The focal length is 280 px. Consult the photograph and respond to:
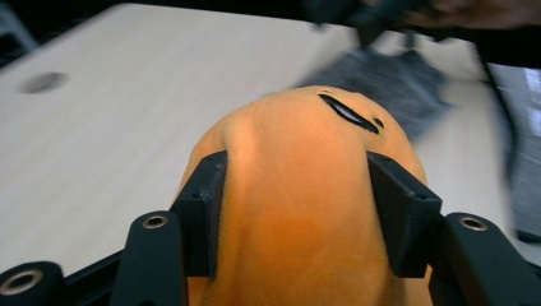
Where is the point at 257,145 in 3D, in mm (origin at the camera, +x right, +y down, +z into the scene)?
(-5, -3, 96)

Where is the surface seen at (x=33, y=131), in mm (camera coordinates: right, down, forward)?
(-249, -22, 289)

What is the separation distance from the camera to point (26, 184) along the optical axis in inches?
9.57

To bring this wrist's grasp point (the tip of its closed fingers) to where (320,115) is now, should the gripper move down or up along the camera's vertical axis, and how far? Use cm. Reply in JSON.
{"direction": "up", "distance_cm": 2.1}

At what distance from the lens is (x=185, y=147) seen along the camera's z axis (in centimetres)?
26.1

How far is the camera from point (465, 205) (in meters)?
0.205

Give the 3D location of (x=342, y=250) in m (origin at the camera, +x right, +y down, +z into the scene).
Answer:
(0.021, 0.029, 0.082)

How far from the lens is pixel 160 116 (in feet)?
0.955

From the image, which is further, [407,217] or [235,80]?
[235,80]

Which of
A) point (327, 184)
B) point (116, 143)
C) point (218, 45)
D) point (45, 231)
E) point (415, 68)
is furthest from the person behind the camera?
point (218, 45)

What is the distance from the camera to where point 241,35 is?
399 mm

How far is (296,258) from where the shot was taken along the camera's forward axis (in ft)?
0.265

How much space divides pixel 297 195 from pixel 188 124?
8.63 inches

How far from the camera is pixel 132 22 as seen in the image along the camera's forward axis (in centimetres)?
45.3

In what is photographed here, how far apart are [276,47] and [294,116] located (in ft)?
0.975

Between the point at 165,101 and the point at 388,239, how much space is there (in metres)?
0.284

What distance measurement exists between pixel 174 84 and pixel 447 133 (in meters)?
0.293

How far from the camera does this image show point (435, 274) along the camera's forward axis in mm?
73

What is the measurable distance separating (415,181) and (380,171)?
11mm

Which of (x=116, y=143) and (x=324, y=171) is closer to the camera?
(x=324, y=171)

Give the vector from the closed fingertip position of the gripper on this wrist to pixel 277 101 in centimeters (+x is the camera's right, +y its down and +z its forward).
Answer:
(-0.7, -2.9, 0.2)

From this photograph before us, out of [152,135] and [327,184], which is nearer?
[327,184]

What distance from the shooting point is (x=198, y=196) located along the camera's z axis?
74mm

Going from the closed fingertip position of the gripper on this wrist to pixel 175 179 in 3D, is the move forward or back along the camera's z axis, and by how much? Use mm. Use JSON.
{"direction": "forward", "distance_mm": 123}

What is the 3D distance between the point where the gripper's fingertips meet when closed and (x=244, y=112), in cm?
3.2

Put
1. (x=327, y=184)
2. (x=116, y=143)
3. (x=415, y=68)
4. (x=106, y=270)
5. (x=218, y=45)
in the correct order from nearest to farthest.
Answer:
(x=106, y=270), (x=327, y=184), (x=116, y=143), (x=415, y=68), (x=218, y=45)

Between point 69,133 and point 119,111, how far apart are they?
0.171 ft
